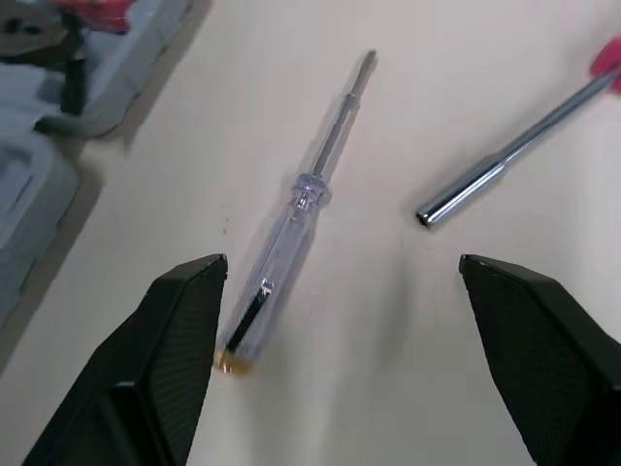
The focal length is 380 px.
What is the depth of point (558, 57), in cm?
13.8
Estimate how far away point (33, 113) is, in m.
0.148
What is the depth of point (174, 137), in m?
0.149
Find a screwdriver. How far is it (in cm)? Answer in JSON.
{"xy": [238, 347], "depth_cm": 12.1}
